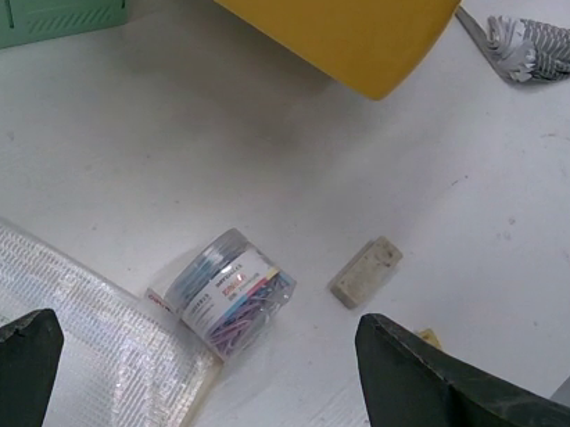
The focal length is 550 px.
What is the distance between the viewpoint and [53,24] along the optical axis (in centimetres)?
37.5

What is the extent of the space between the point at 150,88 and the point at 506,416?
1.180 ft

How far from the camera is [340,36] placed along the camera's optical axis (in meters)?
0.29

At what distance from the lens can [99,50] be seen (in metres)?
0.39

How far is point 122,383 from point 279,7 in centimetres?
22.0

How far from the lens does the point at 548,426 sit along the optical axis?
0.07 meters

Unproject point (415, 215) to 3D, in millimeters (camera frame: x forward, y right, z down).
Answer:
(414, 95, 2)

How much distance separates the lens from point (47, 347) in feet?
0.44

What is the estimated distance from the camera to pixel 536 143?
19.17 inches

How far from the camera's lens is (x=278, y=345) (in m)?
0.34

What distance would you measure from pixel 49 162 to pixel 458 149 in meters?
0.31

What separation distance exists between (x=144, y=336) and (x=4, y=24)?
0.749ft

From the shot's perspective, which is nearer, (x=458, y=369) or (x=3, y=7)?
(x=458, y=369)

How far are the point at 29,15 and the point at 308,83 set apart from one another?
20.7 centimetres

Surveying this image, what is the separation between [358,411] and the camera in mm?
333

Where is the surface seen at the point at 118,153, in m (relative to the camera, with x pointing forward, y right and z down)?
(0.361, -0.112, -0.041)

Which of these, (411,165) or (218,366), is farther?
(411,165)

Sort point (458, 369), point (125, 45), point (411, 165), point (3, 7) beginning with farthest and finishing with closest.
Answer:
point (411, 165), point (125, 45), point (3, 7), point (458, 369)

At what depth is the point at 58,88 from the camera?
369mm

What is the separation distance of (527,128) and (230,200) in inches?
10.90

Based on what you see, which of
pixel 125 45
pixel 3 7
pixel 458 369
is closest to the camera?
pixel 458 369

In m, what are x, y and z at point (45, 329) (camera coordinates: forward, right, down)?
(0.133, -0.062, 0.030)
